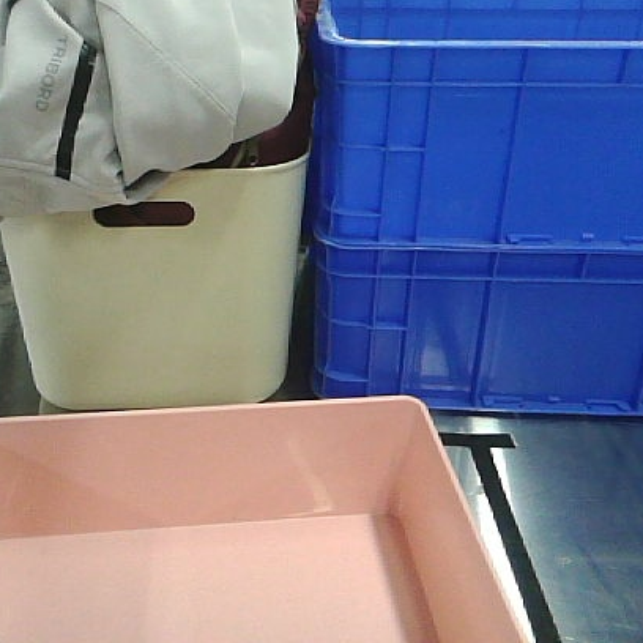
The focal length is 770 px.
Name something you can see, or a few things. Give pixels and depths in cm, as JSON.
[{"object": "pink plastic bin", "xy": [350, 514], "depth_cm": 57.4}, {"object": "cream plastic basket", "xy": [182, 292], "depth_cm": 62.6}, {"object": "grey jacket", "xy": [126, 40], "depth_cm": 45.9}]
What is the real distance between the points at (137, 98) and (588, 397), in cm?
47.3
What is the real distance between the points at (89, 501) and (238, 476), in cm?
10.8
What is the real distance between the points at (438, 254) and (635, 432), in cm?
24.7
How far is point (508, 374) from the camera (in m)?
0.677
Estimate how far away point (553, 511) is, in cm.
58.7
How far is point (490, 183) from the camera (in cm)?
59.4
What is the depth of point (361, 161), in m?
0.593
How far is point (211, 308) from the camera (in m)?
0.635
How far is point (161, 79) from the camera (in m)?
0.470
